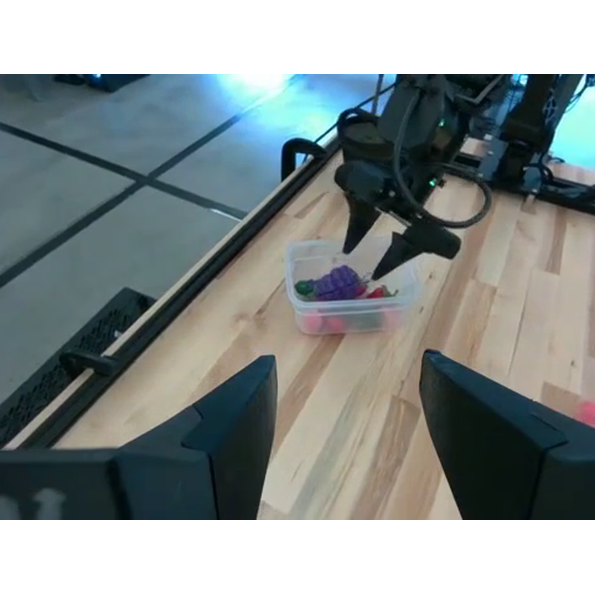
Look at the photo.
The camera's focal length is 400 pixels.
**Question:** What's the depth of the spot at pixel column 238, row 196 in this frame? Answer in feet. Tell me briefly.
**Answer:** Looks like 7.3 feet.

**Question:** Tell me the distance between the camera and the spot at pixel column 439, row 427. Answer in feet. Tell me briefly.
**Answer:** 0.3 feet from the camera.

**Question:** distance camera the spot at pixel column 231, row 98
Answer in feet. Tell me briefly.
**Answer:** 10.4 feet.

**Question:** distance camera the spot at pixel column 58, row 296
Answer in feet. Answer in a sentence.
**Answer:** The spot at pixel column 58, row 296 sits about 5.6 feet away.

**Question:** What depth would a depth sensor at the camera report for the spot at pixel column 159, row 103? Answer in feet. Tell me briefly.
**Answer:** About 10.1 feet from the camera.

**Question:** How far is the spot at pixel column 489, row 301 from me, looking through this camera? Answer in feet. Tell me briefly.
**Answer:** About 2.0 feet.

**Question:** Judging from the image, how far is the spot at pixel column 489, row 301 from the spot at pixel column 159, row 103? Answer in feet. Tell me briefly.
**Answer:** Somewhere around 10.4 feet.

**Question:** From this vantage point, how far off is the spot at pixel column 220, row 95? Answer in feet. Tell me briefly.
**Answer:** Roughly 10.4 feet.

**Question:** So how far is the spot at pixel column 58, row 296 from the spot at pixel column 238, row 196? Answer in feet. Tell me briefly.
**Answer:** Roughly 3.4 feet.

